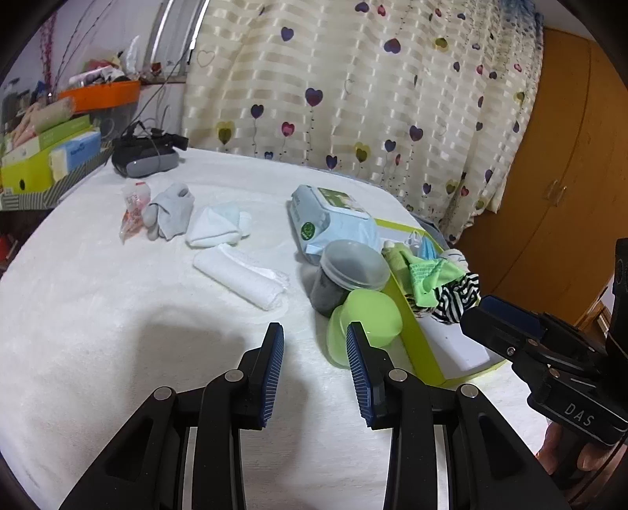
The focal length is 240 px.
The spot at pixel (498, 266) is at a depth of 845 millimeters.
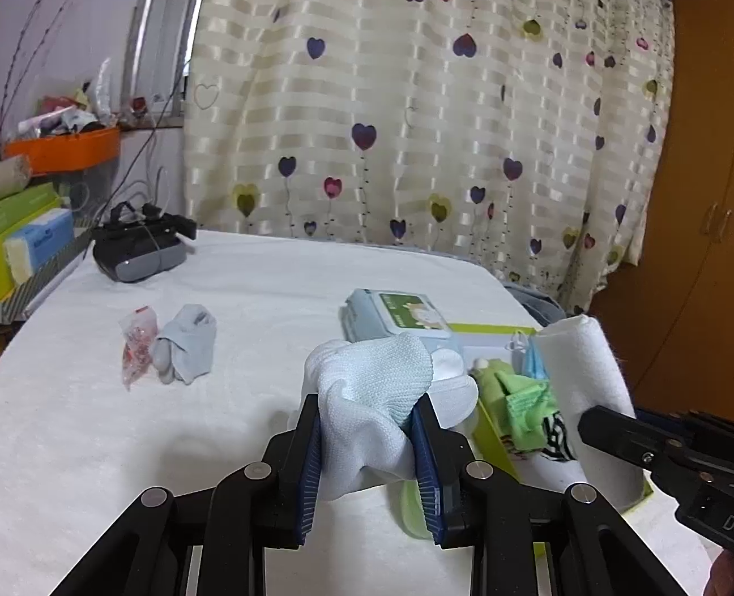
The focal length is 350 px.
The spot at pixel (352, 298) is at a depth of 399 millimeters.
